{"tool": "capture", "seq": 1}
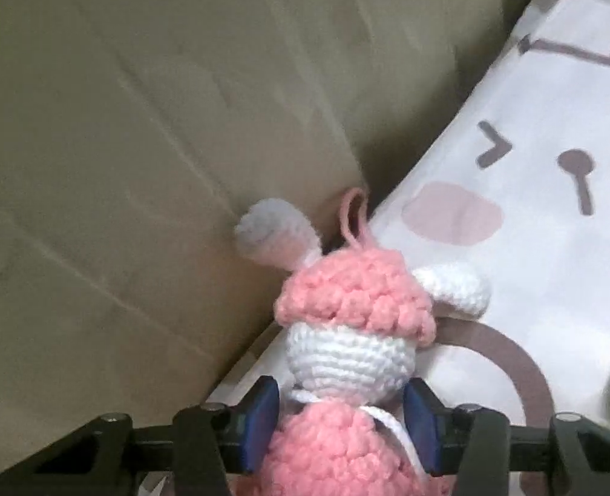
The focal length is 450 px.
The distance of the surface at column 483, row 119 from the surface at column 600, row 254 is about 0.089 metres.
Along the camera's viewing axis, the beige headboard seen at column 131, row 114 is 0.116 metres out.
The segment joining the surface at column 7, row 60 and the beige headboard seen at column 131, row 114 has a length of 0.040 metres.
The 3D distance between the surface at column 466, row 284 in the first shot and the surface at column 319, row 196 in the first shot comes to 0.070 metres.
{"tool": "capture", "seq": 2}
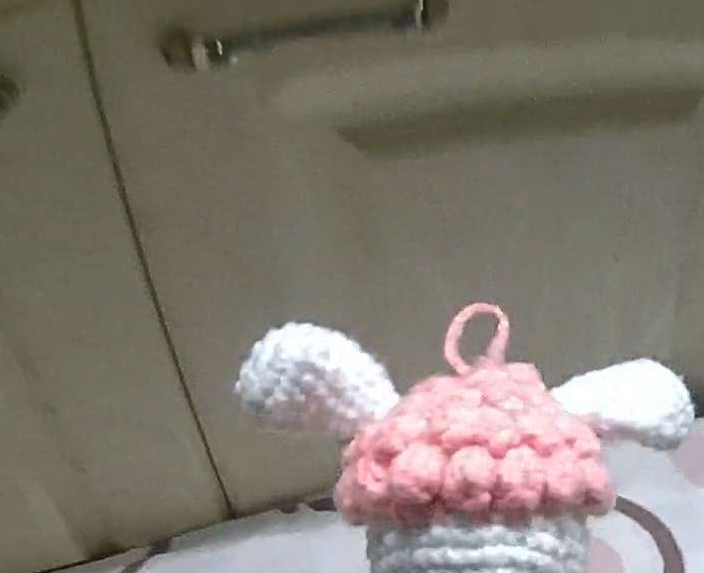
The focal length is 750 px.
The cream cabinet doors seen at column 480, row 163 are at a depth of 0.316 metres.
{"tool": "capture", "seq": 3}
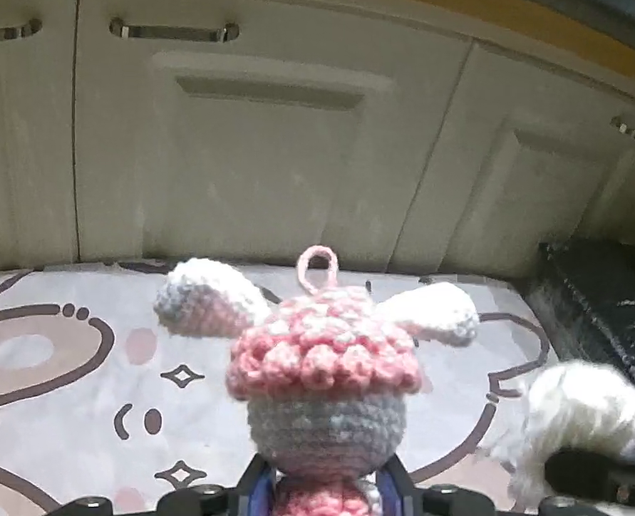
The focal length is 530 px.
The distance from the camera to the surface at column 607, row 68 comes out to 0.481 metres.
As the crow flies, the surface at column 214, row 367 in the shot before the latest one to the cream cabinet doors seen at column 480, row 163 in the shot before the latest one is 0.151 metres.
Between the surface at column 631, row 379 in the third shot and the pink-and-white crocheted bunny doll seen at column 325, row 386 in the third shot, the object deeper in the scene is the surface at column 631, row 379 in the third shot.
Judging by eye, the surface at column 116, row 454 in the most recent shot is 0.354 metres from the camera.
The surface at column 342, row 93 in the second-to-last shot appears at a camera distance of 0.290 metres.
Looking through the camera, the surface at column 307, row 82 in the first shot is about 0.158 metres away.
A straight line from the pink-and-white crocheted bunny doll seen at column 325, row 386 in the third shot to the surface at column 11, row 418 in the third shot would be 0.351 metres long.
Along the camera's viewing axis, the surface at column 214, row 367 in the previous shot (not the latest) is 0.347 metres out.
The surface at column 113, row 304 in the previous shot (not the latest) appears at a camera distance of 0.319 metres.
